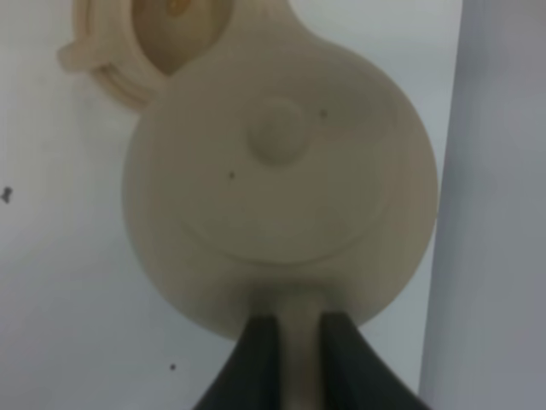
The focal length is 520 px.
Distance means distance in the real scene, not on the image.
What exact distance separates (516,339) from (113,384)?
11.07 inches

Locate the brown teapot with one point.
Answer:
(281, 189)

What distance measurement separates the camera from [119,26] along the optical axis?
0.186m

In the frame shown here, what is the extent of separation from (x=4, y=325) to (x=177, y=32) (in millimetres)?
146

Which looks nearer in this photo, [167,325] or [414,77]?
[167,325]

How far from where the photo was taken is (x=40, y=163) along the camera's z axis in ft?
0.711

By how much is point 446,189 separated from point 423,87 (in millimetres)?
96

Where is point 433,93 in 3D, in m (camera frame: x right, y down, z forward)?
(0.109, -0.077, 0.361)

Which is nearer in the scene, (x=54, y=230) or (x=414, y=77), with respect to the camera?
(x=54, y=230)

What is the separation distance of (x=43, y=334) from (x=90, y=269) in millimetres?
34

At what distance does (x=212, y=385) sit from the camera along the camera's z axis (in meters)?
0.087

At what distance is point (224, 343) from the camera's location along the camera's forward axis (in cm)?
29.7

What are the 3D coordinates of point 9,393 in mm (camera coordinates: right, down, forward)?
(-117, 82, 230)

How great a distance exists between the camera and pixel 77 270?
23.6 cm

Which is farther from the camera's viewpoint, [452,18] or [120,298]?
[452,18]

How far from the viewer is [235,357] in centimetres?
9.6

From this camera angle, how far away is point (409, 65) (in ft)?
1.109

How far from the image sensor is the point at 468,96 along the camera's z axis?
1.269 feet
